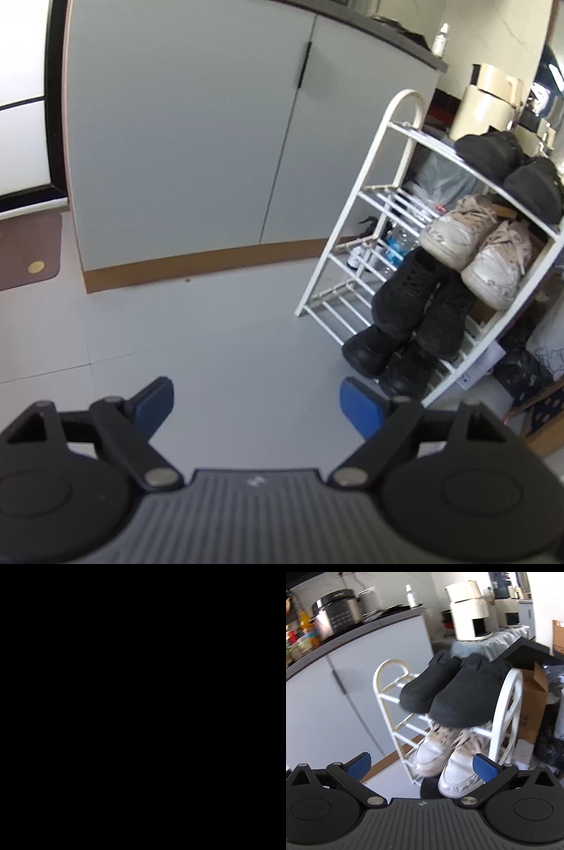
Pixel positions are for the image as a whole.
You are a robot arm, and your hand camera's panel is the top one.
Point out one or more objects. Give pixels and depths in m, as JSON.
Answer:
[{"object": "black boots", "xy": [416, 318], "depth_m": 0.595}]

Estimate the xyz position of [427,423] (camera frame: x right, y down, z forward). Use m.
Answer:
(0.048, 0.045, 0.089)

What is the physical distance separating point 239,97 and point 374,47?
1.283 feet

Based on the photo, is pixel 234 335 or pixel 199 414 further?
pixel 234 335

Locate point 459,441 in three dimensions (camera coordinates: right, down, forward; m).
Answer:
(0.049, 0.042, 0.069)

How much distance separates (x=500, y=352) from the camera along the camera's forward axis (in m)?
0.714

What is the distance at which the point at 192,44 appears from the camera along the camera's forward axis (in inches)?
18.59

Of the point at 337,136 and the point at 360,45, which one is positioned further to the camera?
the point at 337,136

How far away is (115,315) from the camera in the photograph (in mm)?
735

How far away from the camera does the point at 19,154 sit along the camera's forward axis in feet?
2.575

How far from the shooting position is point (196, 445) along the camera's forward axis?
0.551 m

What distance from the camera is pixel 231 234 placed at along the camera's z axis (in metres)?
0.864

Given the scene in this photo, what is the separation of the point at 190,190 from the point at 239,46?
1.161 ft

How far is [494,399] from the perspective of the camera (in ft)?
2.729

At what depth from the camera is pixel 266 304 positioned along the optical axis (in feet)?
2.938

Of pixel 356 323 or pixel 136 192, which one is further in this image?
pixel 356 323

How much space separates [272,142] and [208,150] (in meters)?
0.159

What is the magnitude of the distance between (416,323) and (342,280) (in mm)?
483
